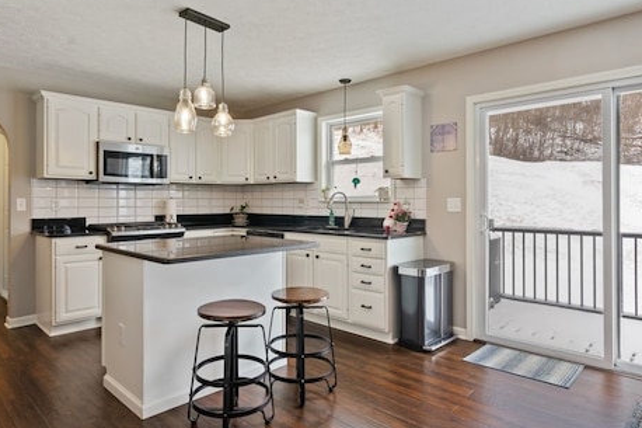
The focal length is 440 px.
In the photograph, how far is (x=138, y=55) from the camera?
3713mm

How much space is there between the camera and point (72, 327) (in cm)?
393

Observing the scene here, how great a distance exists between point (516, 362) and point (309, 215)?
2.71 metres

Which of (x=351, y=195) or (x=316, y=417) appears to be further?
(x=351, y=195)

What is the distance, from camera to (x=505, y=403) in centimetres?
269

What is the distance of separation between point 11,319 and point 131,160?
189 cm

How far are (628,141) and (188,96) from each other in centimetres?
309

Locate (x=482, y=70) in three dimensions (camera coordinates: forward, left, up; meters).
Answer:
(3.78, -1.36, 1.21)

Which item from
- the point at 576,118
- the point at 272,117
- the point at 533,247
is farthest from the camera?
the point at 272,117

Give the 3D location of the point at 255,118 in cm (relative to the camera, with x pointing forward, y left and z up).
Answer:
(585, 89, 129)

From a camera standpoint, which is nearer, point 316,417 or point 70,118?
point 316,417

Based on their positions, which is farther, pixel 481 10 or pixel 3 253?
pixel 3 253

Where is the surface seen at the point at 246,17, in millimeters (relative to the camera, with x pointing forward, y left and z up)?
(3008, 525, 1362)

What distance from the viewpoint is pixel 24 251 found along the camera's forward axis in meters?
4.10

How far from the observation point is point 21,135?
4.11 metres

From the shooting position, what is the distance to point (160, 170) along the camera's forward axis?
15.7ft

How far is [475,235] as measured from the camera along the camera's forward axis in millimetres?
3826

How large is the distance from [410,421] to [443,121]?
2607 mm

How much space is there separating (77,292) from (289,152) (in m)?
2.60

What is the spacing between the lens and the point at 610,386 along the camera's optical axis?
9.70ft

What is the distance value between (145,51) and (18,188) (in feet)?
6.18

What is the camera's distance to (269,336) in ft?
10.1

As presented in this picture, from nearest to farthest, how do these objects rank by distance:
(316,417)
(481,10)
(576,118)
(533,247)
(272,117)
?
(316,417), (481,10), (576,118), (533,247), (272,117)
